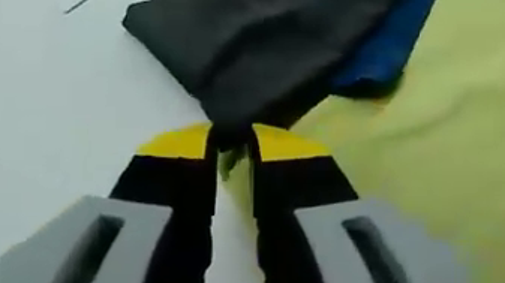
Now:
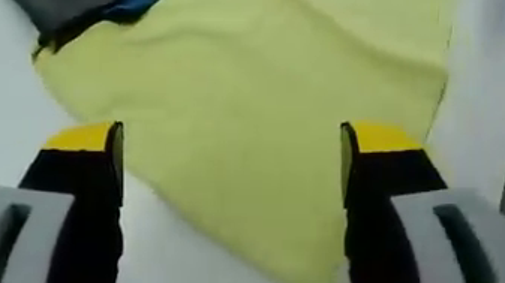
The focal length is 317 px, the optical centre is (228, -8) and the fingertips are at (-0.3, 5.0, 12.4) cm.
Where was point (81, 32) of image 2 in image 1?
[297, 120]
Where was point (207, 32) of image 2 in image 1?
[504, 99]
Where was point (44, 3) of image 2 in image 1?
[215, 65]
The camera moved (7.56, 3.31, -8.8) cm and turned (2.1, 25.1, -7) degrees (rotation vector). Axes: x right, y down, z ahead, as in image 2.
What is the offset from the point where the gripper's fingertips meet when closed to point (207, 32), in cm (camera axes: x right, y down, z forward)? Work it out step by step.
Same point in image 1: (504, 99)
Lens distortion: too large to triangulate
Estimated depth ≈ 22.1 cm
Right of the camera = (x - centre x) * depth / focal length = (207 - 228) * 22.1 / 317 = -1.5 cm
Down from the camera = (y - centre y) * depth / focal length = (32 - (-8)) * 22.1 / 317 = 2.8 cm
From the fingertips = (right, down, depth) - fingertips = (-1.5, 2.8, 22.1) - (-0.3, 5.0, 12.4) = (-1.2, -2.2, 9.7) cm
Would closing now pinch that exact spot? no
